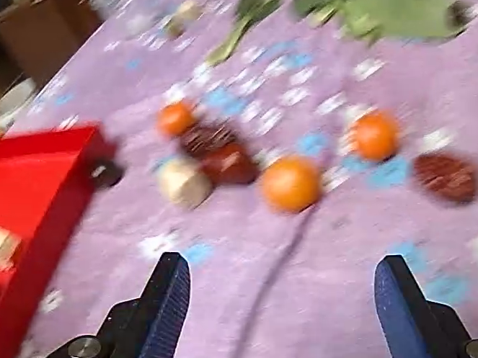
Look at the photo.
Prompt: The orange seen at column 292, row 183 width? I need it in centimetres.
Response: I'd estimate 3.7cm.

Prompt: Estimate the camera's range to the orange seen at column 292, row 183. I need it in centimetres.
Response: That's 26.5cm.

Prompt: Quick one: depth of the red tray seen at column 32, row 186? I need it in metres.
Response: I'd estimate 0.394m.

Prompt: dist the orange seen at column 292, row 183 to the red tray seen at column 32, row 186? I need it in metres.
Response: It's about 0.287m.

